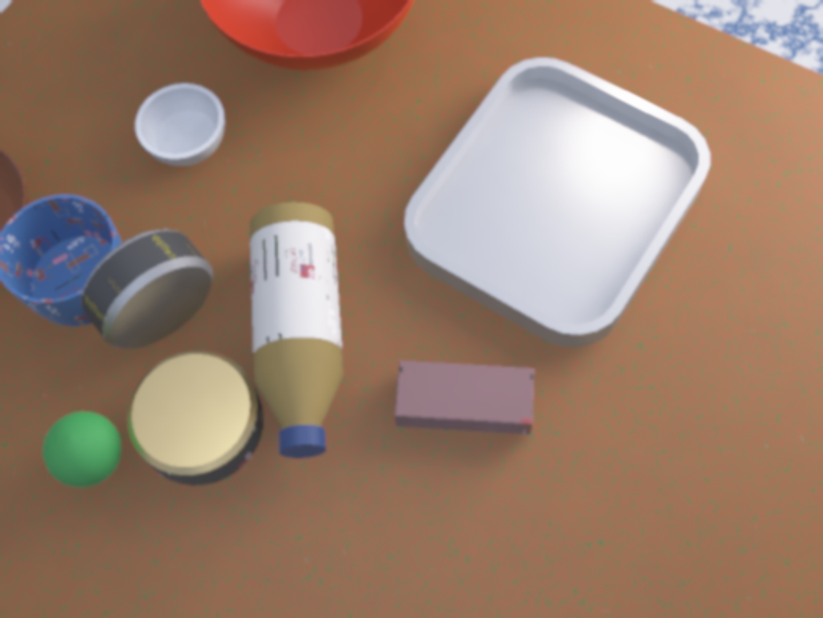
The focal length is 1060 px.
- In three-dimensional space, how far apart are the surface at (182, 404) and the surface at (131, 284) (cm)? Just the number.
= 8
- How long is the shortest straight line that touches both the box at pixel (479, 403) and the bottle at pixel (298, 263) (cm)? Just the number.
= 4
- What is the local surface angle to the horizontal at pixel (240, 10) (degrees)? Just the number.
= 43
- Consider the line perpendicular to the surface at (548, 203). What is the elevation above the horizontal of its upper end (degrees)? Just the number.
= 90
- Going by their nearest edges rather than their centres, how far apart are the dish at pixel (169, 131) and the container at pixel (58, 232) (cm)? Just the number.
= 6
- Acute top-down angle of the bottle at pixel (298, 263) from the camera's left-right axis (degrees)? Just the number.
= 85
